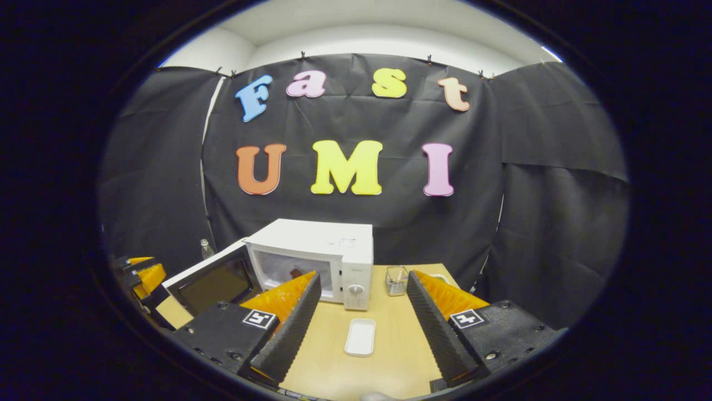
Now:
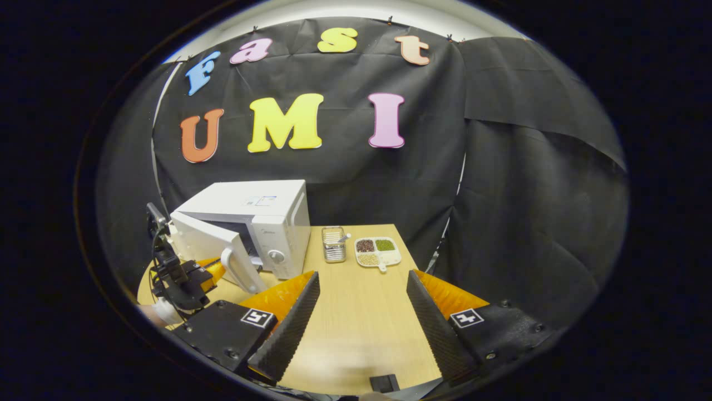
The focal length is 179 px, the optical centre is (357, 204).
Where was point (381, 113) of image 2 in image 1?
[434, 164]
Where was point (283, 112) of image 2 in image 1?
[346, 157]
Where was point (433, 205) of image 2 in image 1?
[475, 245]
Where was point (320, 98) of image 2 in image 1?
[380, 146]
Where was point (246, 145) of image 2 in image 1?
[309, 186]
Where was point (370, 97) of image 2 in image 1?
[424, 147]
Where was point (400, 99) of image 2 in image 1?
[449, 149]
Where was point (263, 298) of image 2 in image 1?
on the gripper
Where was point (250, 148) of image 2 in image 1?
[313, 189]
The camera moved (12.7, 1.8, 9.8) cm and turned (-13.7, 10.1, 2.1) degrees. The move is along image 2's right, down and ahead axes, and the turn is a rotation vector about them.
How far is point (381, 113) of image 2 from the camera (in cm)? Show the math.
Match in image 1: (434, 164)
Lens distortion: too large to triangulate
Estimated depth ≈ 70.7 cm
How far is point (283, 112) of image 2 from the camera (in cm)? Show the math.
Match in image 1: (346, 157)
Lens distortion: too large to triangulate
Estimated depth ≈ 67.1 cm
